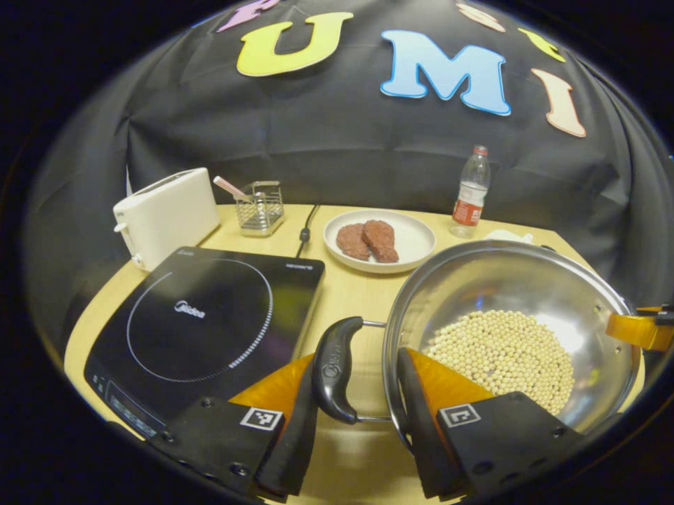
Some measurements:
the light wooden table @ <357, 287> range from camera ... 32.3 cm
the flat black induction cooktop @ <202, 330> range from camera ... 19.2 cm
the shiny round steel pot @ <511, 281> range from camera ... 20.2 cm
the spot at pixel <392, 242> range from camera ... 39.3 cm
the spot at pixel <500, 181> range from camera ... 44.7 cm
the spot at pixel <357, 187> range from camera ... 54.8 cm
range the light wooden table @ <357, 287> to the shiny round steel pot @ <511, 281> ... 21.3 cm
